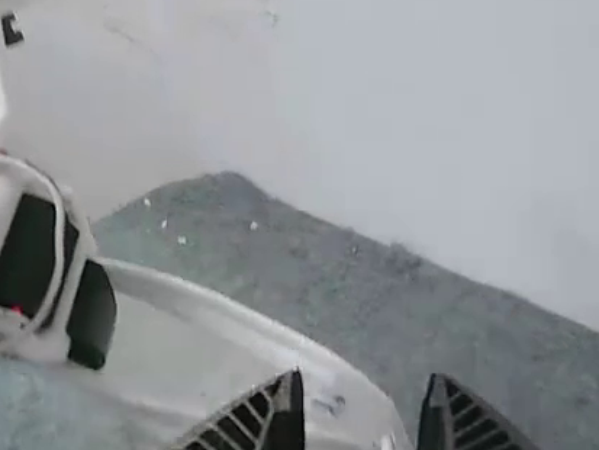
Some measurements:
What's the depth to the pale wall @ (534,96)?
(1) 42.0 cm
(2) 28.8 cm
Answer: 1
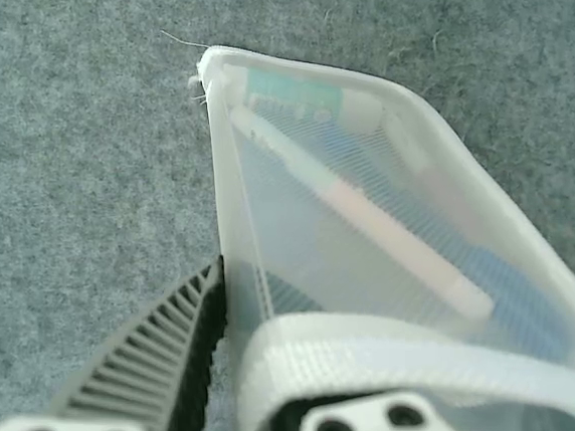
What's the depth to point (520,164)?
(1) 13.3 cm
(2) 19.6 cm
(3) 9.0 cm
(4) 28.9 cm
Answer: 4
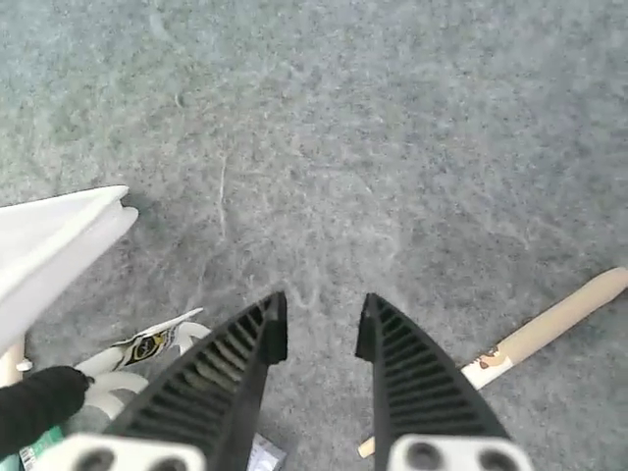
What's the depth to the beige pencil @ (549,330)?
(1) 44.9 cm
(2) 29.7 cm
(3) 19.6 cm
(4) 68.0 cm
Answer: 3
